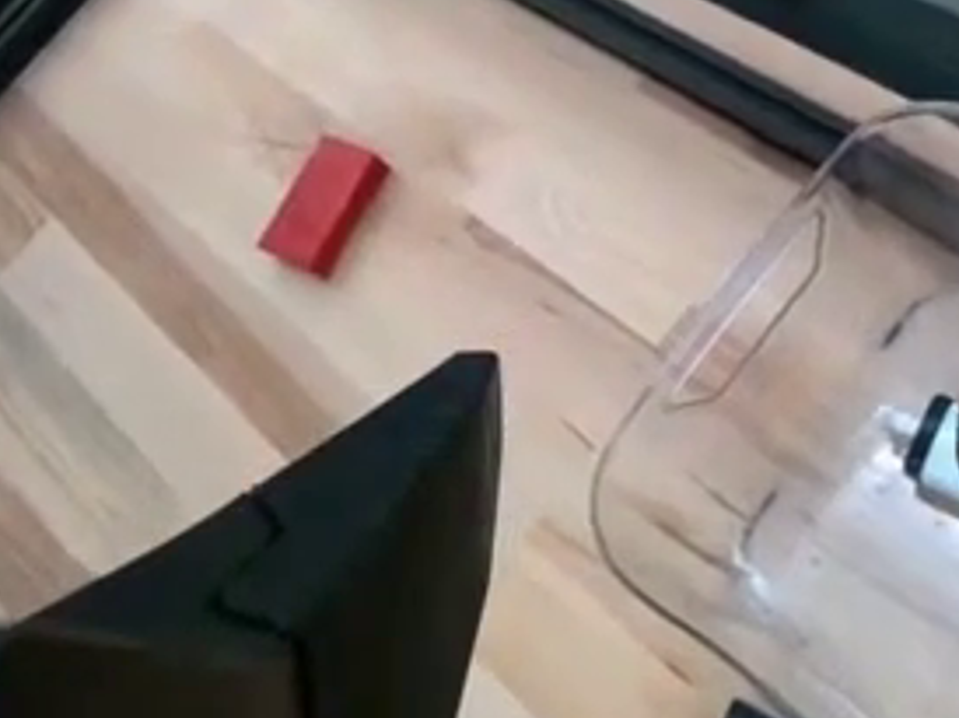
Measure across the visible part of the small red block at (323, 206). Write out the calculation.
True span ~ 6.1 cm
Edges: (291, 262), (358, 147)
Span in pixels = sqrt((358 - 291)**2 + (262 - 147)**2) = 133 px
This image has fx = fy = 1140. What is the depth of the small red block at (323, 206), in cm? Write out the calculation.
Distance from the camera = focal length * true span / span in pixels = 1140 * 6.1 / 133 = 52.3 cm
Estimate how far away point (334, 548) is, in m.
0.07
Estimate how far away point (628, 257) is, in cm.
47.8
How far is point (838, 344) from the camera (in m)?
0.43
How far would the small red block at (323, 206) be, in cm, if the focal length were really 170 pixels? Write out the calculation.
Distance from the camera = focal length * true span / span in pixels = 170 * 6.1 / 133 = 7.8 cm
